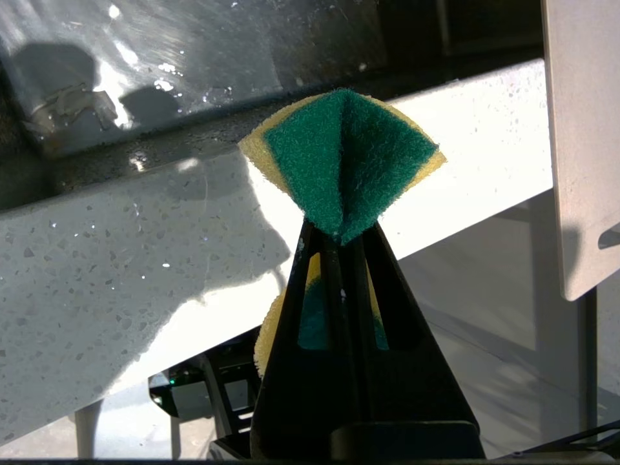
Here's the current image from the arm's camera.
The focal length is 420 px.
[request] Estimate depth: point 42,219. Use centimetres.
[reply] Roughly 17.7 cm.
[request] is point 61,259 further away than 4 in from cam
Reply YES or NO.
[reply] YES
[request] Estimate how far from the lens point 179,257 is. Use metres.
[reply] Roughly 0.207 m from the viewpoint.
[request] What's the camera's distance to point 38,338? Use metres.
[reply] Estimated at 0.183 m.
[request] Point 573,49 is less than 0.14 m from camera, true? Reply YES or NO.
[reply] NO
